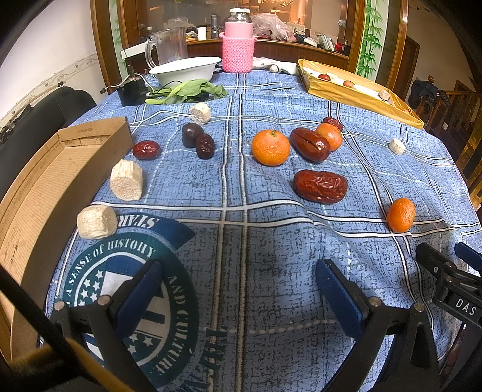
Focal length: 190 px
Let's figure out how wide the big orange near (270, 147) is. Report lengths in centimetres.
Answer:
Roughly 3.4 centimetres.
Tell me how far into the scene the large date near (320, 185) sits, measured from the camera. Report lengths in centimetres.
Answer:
Its depth is about 12.6 centimetres.
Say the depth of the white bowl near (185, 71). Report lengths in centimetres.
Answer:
Depth: 25.1 centimetres.
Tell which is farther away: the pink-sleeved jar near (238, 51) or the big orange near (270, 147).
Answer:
The pink-sleeved jar is further.
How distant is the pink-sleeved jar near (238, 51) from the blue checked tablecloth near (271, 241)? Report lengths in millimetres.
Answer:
Straight line: 435 millimetres.
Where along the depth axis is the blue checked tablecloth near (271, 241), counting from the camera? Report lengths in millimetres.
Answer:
It's roughly 118 millimetres from the lens.
